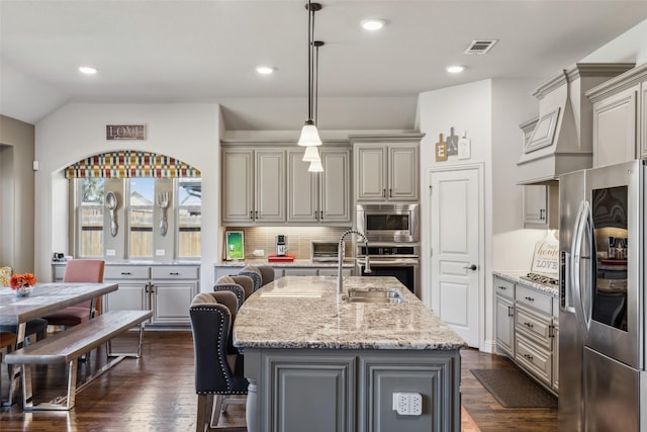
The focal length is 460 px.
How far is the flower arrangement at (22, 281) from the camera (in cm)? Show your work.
Endpoints: (9, 284), (36, 279)
True span ≈ 23.8 cm
Apparent span = √((36 − 9)² + (284 − 279)²) = 27 px
Distance from the camera = focal length × true span / apparent span = 460 × 23.8 / 27 = 405.5 cm
